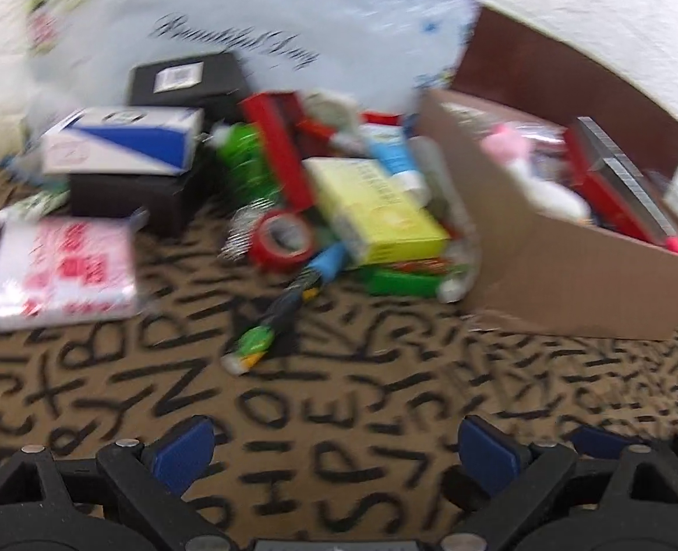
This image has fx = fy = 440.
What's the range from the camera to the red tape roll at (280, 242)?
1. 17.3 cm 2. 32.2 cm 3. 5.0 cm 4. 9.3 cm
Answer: 2.
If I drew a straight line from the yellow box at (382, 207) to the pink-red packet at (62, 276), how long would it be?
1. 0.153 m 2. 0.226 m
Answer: 2.
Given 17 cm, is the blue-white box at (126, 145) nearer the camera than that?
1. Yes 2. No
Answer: 2.
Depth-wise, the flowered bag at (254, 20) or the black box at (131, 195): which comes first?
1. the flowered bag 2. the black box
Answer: 2.
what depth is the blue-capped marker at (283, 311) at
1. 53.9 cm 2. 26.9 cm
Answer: 2.
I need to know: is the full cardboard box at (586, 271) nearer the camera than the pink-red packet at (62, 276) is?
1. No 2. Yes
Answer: 1.
